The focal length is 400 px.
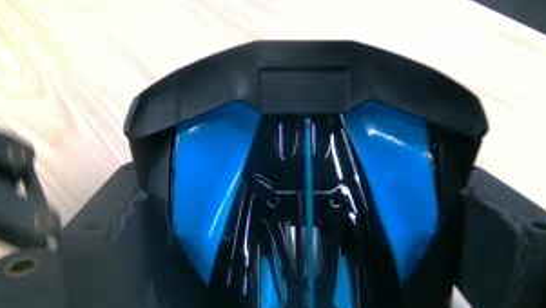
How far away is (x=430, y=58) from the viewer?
322mm

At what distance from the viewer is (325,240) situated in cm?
7.8

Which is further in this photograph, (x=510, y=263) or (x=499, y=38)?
(x=499, y=38)

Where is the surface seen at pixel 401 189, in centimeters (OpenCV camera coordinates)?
(2.5, 0.7, 7.7)

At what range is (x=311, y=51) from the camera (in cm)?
7.5

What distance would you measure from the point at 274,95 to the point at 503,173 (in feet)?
0.781

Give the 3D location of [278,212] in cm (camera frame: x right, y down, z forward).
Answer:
(0.1, 1.2, 7.8)

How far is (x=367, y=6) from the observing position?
360 mm

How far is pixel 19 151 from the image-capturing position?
0.116 metres

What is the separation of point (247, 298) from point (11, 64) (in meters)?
0.328

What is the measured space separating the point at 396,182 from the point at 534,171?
0.235m

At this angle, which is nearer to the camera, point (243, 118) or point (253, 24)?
point (243, 118)

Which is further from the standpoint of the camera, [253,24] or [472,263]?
[253,24]

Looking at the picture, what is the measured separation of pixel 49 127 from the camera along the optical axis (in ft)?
0.903

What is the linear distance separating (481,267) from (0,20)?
41.5 centimetres

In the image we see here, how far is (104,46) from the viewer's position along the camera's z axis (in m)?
0.325

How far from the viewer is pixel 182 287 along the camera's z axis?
76 millimetres

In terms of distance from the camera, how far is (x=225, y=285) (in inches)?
3.07

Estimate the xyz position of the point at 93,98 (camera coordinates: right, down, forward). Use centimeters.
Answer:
(-13.5, -4.2, 29.1)
